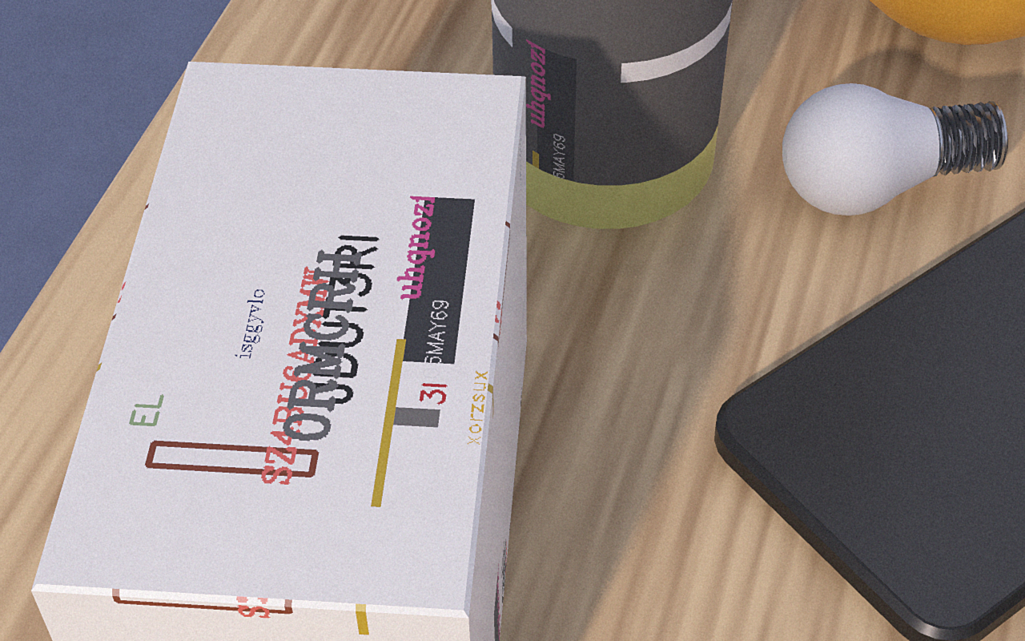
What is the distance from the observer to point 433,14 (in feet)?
1.524

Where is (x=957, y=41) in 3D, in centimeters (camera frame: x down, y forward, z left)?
(-7.2, 43.9, -11.5)

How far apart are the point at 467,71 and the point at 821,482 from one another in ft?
0.517

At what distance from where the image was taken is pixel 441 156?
0.312 metres

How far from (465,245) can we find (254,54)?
0.178 m

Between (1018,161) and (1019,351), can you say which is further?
(1018,161)

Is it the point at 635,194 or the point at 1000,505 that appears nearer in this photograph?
the point at 1000,505

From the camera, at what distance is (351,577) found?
0.836 ft

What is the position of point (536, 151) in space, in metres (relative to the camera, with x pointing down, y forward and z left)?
(-0.040, 0.401, -0.006)

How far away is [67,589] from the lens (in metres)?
0.254

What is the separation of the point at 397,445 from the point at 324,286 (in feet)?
0.120

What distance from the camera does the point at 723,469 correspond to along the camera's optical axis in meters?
0.367

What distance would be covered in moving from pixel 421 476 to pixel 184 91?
0.101 m

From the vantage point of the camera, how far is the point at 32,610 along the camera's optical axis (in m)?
0.346

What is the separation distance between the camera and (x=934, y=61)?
45.1 centimetres

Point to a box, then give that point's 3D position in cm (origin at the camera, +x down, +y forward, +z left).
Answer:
[307,370], at (0.8, 28.0, 3.4)

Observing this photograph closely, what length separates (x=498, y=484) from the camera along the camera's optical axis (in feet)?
1.011

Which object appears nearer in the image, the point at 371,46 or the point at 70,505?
the point at 70,505
